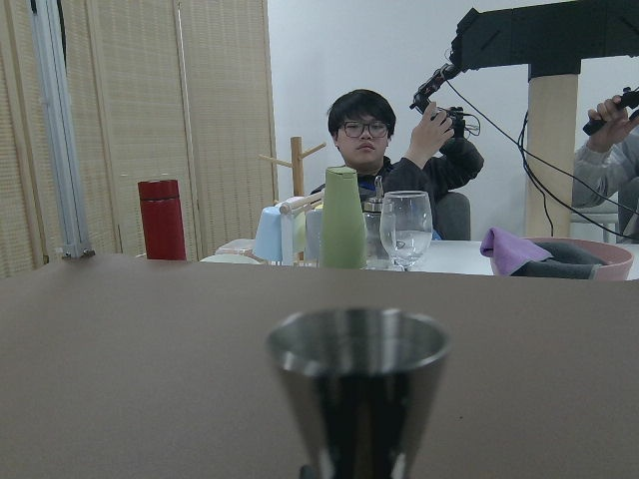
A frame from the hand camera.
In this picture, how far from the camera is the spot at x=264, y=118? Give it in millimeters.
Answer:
2065 mm
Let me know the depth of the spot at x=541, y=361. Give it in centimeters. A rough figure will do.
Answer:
35 cm
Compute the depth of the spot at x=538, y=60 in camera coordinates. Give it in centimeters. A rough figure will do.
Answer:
102 cm
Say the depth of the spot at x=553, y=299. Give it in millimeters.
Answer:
475 mm
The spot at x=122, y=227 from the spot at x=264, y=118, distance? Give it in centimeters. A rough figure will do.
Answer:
81 cm
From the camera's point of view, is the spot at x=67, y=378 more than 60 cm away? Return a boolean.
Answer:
False
